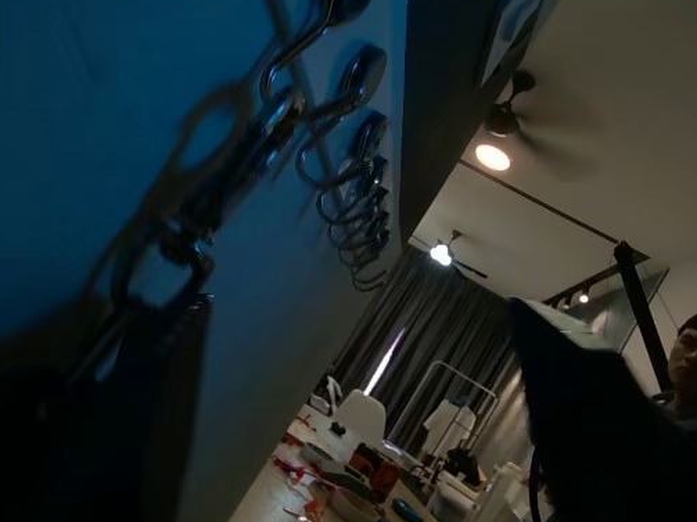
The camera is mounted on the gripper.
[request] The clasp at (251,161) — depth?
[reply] 10.2 cm
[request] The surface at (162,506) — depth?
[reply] 7.7 cm
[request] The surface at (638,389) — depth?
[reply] 8.1 cm
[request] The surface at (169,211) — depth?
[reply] 8.9 cm
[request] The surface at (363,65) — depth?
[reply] 12.2 cm
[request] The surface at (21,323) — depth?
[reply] 7.5 cm
